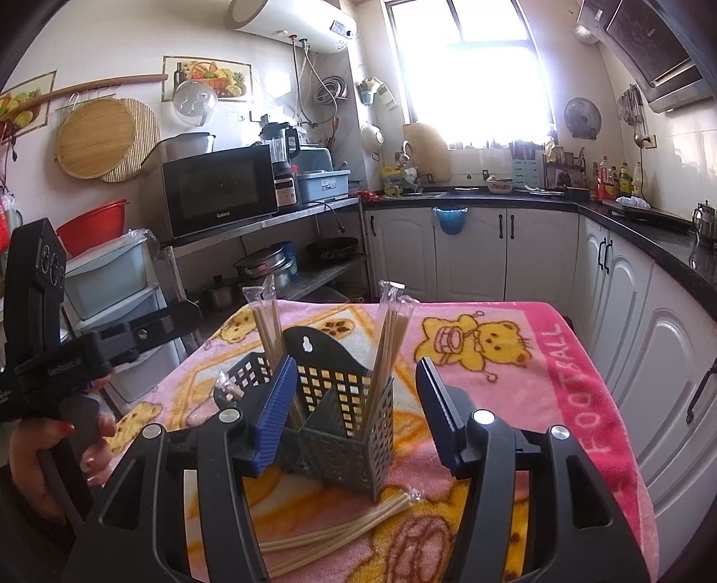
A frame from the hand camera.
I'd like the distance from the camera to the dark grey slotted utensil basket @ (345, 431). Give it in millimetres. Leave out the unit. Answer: 287
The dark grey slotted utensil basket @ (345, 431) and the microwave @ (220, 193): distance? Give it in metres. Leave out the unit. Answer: 0.830
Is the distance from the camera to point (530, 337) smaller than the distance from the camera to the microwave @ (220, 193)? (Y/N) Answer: Y
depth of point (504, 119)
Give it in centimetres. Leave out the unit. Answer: 146.6
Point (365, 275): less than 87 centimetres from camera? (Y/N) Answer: N
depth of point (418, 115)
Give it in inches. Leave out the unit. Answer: 70.3
